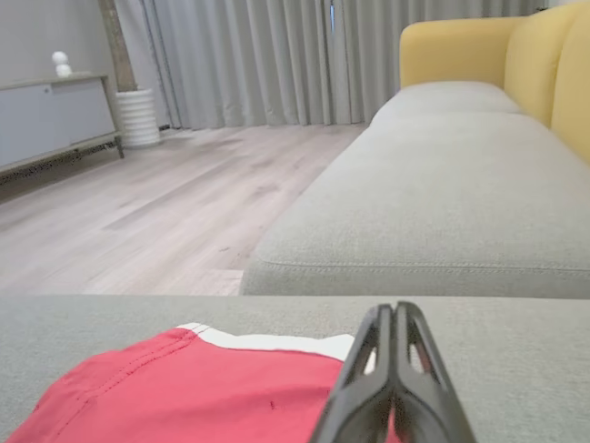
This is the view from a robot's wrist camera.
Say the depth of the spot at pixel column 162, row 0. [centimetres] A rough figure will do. 376 cm
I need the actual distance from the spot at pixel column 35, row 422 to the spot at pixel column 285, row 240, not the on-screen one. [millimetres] 414 mm
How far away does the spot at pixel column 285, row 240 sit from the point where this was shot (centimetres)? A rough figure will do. 61 cm
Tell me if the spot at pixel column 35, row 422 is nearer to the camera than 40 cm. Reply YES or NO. YES
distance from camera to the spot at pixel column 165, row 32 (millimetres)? 3828 mm
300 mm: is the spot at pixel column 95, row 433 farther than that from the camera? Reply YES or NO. NO
